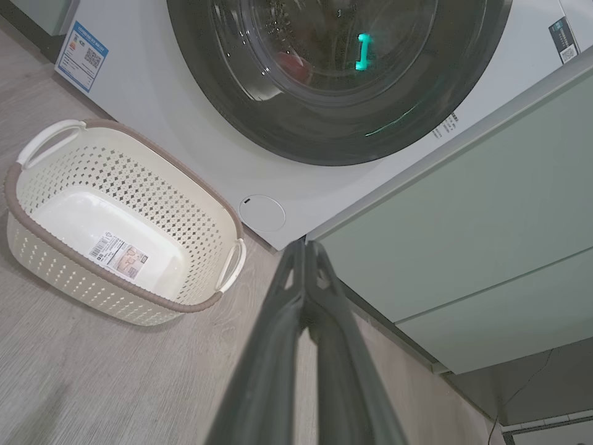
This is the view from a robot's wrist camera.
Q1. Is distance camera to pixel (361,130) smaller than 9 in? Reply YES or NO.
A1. NO.

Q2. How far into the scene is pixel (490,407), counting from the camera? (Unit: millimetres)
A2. Approximately 1311 mm.

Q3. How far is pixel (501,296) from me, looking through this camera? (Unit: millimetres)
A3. Approximately 814 mm.

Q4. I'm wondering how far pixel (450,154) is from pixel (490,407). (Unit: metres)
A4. Approximately 1.349 m.

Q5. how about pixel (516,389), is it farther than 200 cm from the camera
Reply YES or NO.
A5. NO.

